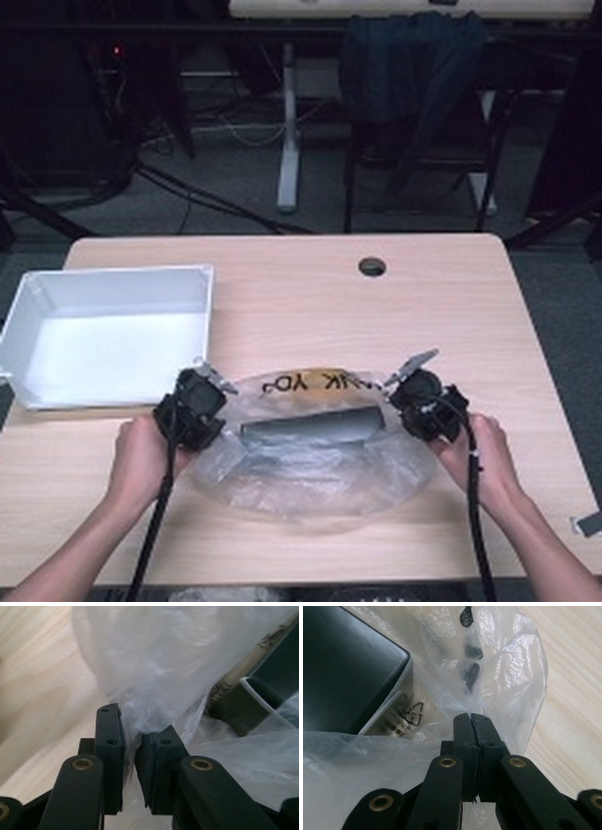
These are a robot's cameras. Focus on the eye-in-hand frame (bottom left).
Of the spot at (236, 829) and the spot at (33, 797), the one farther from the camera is the spot at (33, 797).
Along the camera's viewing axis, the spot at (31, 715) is thirteen centimetres out.
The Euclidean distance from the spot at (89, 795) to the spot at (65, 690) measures nine centimetres.
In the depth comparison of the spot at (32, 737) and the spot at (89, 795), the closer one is the spot at (89, 795).
